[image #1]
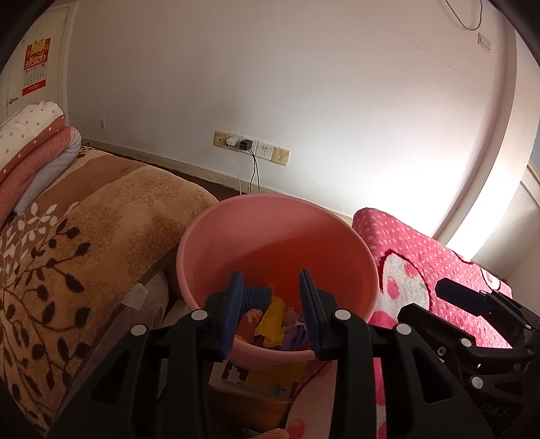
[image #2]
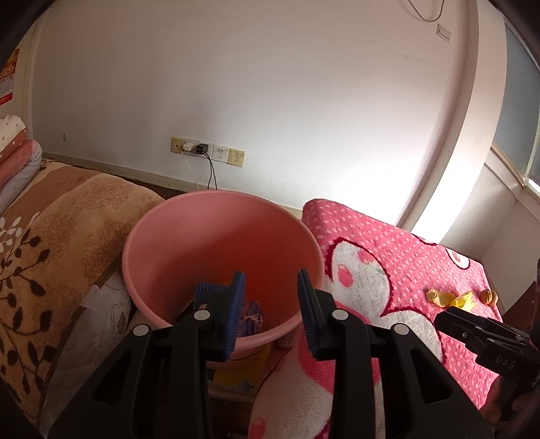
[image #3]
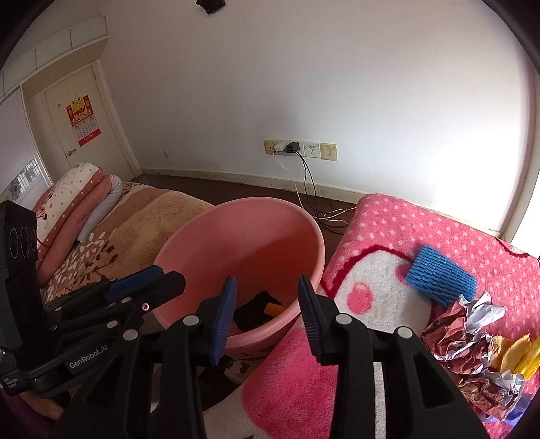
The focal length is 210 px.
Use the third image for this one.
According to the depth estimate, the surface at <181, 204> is thirty-eight centimetres from the camera.
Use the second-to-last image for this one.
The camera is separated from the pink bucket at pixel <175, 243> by twenty-eight centimetres.
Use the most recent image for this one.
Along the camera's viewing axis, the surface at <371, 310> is seventeen centimetres out.
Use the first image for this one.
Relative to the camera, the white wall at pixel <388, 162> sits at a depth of eighty-five centimetres.
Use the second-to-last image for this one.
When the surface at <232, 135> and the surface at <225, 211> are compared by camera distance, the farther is the surface at <232, 135>.
